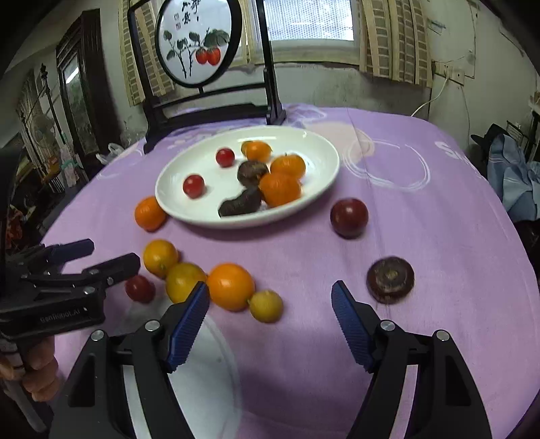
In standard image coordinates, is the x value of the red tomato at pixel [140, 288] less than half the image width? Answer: yes
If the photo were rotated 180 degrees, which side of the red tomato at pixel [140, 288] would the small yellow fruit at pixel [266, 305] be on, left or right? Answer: left
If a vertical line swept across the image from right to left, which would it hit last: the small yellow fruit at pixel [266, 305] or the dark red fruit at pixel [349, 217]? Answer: the small yellow fruit
